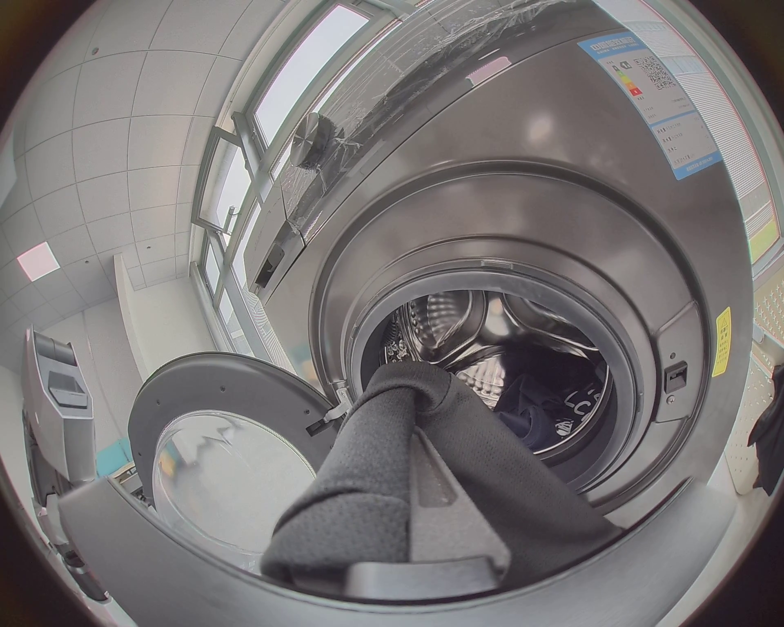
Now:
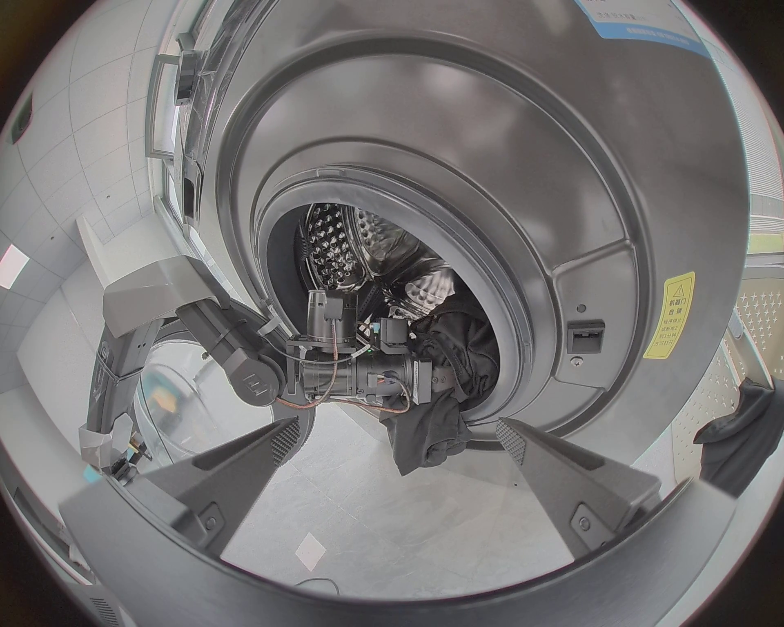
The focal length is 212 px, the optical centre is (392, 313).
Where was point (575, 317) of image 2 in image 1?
[669, 364]
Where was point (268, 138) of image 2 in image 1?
[416, 224]
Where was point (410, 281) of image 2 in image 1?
[461, 370]
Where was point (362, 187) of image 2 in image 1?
[528, 280]
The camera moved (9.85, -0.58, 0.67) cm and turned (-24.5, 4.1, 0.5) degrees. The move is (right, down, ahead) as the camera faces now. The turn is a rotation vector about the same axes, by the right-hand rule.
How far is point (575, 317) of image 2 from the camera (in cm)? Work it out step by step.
Same point in image 1: (669, 364)
Lens distortion: too large to triangulate
Depth by eye ~ 9.5 cm
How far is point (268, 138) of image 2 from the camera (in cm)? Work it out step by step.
Same point in image 1: (416, 224)
Lens distortion: too large to triangulate
Depth by eye ~ 11.2 cm
